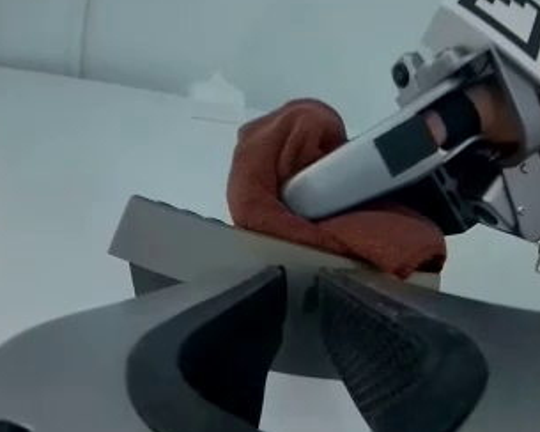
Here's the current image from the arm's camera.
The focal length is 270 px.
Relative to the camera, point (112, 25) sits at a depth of 17.2 inches.
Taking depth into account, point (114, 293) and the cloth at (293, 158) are 7.0 inches apart.
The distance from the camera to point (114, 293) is 8.0 inches.
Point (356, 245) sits 4.7 inches from the camera.
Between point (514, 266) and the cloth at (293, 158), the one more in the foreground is the cloth at (293, 158).
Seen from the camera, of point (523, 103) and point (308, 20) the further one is point (308, 20).
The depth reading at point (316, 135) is 5.2 inches.
